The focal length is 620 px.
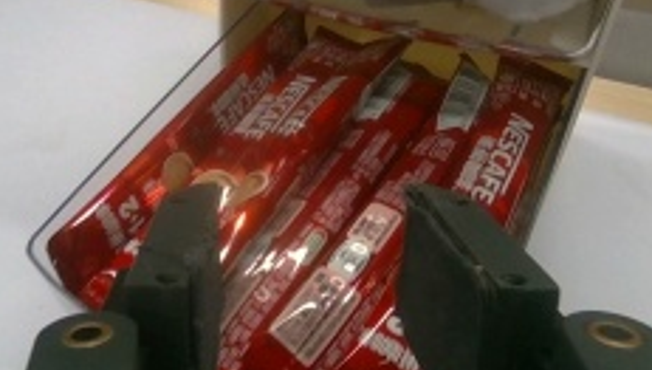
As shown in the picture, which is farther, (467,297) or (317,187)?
(317,187)

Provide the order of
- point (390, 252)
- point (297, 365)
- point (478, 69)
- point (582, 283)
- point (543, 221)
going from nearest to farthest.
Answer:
point (297, 365), point (390, 252), point (478, 69), point (582, 283), point (543, 221)

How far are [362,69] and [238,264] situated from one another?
88 millimetres

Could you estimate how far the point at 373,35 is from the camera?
25.4cm

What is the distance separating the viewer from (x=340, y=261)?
0.170m

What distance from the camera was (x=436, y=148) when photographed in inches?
8.01

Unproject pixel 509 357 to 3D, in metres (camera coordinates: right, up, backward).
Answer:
(0.022, -0.021, -0.076)

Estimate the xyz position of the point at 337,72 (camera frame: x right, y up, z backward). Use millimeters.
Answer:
(4, 42, -233)

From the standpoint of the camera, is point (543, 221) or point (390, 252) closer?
point (390, 252)

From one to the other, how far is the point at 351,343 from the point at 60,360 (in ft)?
0.330

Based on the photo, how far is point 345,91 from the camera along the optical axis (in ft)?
0.692

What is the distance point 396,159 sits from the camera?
0.210 metres

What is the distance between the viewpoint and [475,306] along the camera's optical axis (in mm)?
76

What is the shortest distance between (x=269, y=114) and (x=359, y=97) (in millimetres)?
32

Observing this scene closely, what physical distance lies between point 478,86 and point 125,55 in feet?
0.829

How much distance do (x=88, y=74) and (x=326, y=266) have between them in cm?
26.2

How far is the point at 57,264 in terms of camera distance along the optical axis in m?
0.164

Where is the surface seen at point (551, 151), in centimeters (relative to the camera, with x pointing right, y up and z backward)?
(7.1, 1.1, -20.6)

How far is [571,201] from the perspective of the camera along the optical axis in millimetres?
303

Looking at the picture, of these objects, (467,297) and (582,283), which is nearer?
(467,297)

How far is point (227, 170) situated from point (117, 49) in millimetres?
238

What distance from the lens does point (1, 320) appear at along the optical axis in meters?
0.215

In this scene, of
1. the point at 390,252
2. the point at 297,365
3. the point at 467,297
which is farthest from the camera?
the point at 390,252
